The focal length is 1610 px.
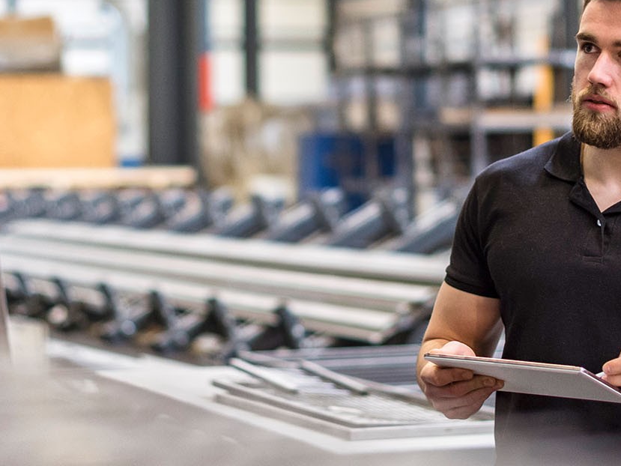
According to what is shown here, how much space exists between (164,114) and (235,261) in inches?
194

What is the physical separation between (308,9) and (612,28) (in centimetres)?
2381

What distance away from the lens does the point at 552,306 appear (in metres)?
2.03

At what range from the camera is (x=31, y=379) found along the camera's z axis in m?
0.44

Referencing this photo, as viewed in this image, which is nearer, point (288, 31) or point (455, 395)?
point (455, 395)

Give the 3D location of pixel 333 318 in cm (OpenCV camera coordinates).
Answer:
(7, 25, 472)

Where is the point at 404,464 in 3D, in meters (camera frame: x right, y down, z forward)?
(0.03, 0.06, 0.44)

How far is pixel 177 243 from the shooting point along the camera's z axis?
6.31 metres

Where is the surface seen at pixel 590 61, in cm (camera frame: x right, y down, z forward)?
(36, -22, 203)

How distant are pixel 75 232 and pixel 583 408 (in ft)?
18.6

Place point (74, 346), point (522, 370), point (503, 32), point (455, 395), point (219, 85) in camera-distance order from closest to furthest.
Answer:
point (522, 370), point (455, 395), point (74, 346), point (503, 32), point (219, 85)

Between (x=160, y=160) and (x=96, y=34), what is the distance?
13.1 metres

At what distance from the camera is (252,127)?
49.3 feet

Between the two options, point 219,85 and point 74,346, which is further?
point 219,85

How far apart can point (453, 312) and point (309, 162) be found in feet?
47.3

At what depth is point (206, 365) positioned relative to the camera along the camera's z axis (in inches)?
191

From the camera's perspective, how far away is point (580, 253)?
202 centimetres

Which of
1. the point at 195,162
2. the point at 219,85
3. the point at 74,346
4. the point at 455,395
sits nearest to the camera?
the point at 455,395

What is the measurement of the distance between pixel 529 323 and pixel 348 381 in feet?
3.08

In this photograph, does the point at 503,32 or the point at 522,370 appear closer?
the point at 522,370

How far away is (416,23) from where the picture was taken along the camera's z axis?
59.1 feet

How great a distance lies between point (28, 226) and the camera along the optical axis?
8.04 m

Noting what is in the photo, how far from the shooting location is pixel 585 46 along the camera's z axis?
206cm
